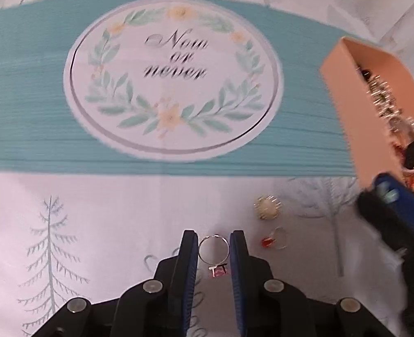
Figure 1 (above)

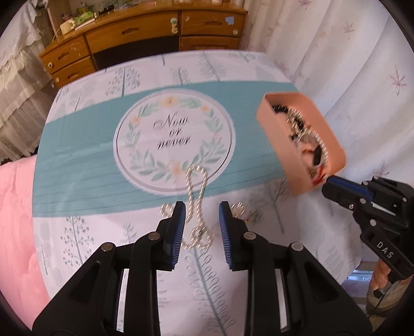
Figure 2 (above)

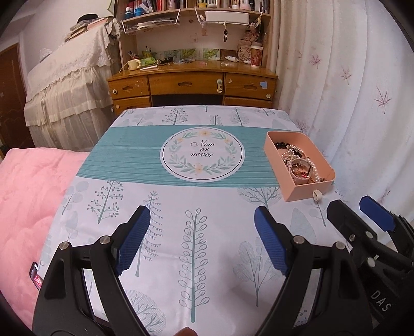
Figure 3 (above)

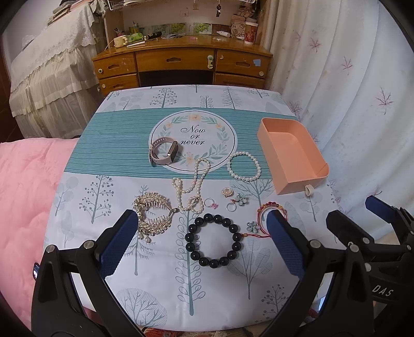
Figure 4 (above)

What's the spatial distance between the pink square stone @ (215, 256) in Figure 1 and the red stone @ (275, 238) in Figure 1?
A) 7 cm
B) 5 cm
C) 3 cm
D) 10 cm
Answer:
B) 5 cm
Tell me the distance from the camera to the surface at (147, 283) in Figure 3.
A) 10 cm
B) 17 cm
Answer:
B) 17 cm
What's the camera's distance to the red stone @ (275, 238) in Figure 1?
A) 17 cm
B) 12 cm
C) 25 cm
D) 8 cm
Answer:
A) 17 cm
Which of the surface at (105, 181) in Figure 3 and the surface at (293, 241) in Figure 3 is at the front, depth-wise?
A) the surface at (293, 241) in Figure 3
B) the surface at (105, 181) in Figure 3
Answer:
A) the surface at (293, 241) in Figure 3
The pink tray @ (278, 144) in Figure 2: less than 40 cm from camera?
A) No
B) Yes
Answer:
B) Yes
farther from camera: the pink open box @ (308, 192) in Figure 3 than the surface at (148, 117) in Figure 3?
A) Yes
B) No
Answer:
B) No
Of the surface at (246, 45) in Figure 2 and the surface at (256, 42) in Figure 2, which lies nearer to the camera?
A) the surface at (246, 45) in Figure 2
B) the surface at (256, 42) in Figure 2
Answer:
B) the surface at (256, 42) in Figure 2
